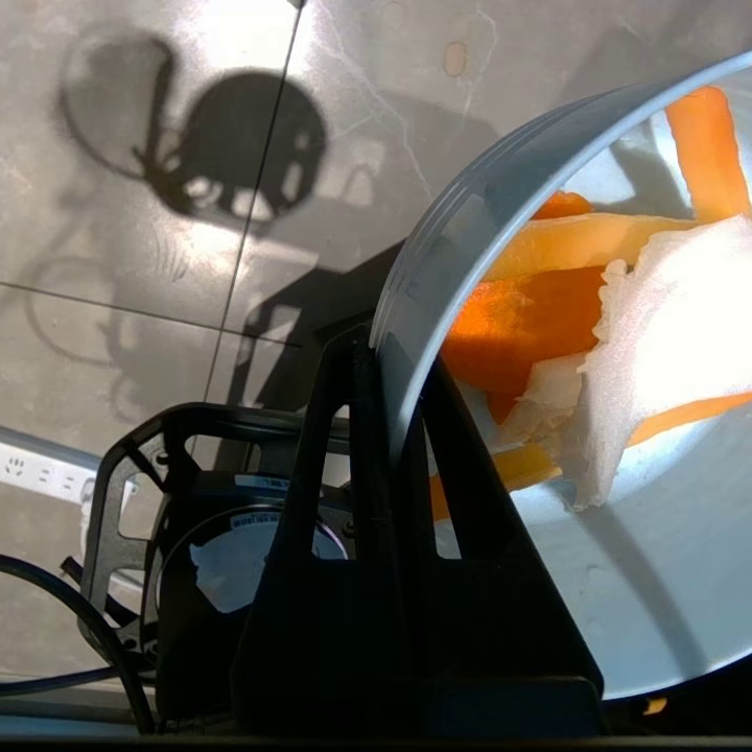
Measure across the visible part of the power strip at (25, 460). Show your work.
Physical size: about 6.4 cm
Edges: (18, 487), (32, 437)
Size in pixels = sqrt((32 - 18)^2 + (487 - 437)^2) = 52 px
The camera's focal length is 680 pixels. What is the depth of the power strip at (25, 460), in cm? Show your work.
Depth = focal length * physical size / size in pixels = 680 * 6.4 / 52 = 83.7 cm
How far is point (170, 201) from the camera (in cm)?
74.2
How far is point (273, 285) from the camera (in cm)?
80.2
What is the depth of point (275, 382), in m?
0.858
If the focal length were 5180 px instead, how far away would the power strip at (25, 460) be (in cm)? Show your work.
Depth = focal length * physical size / size in pixels = 5180 * 6.4 / 52 = 637.5 cm
